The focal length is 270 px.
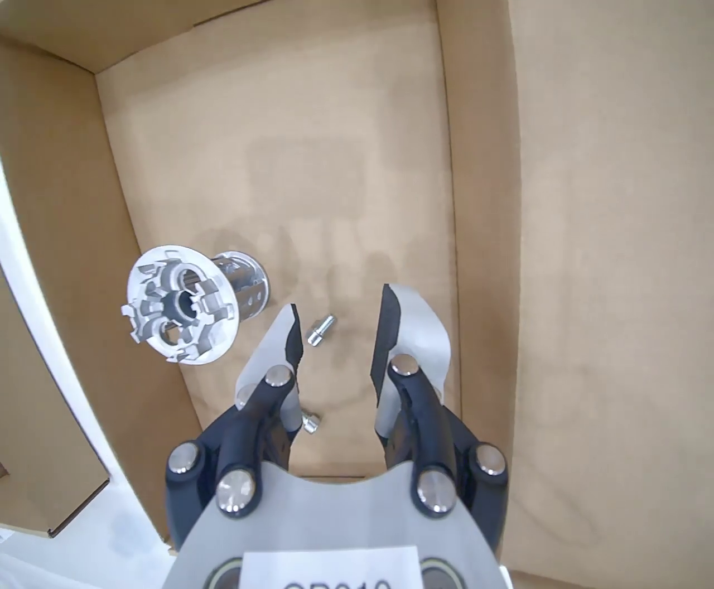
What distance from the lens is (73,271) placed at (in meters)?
0.136

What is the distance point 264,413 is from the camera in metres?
0.074

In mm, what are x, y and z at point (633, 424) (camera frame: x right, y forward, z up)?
(104, 90, -48)

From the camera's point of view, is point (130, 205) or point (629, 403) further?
point (130, 205)

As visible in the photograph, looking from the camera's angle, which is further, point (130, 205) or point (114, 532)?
point (114, 532)

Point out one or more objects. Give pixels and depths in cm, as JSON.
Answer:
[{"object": "silver flanged hub", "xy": [184, 303], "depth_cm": 12.7}, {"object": "small silver bolt", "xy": [319, 329], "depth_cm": 17.0}]

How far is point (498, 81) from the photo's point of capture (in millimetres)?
85

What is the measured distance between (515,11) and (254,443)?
0.141 metres

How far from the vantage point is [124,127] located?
155mm

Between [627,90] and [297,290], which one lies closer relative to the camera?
[627,90]

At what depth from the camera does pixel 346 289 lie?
0.549 ft

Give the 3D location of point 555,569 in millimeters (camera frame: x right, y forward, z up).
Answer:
(101, 118, -135)

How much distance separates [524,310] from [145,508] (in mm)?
239

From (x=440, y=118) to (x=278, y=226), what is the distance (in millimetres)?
107

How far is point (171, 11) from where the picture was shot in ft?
0.390

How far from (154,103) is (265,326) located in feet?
0.495

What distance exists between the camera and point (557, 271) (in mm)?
86

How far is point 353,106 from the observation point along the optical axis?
139 mm
